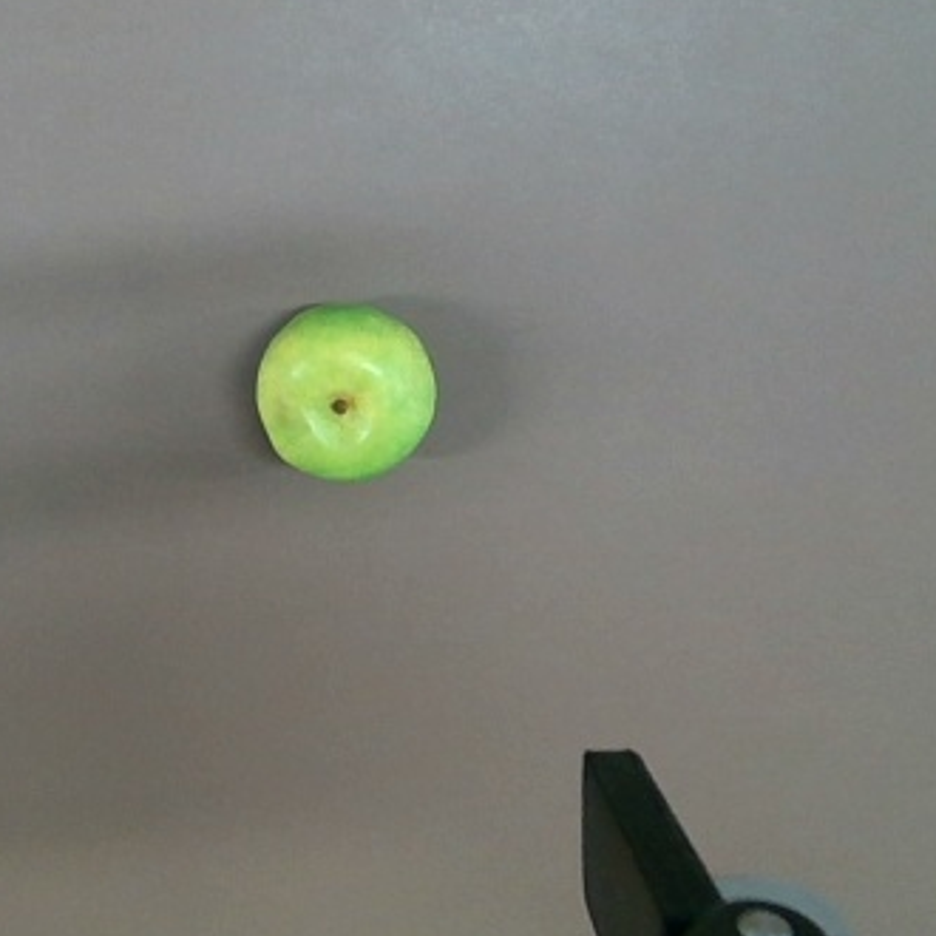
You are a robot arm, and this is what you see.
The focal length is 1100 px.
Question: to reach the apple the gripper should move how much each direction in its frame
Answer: 2.0 cm to the right / 1.8 cm up / 32.4 cm forward

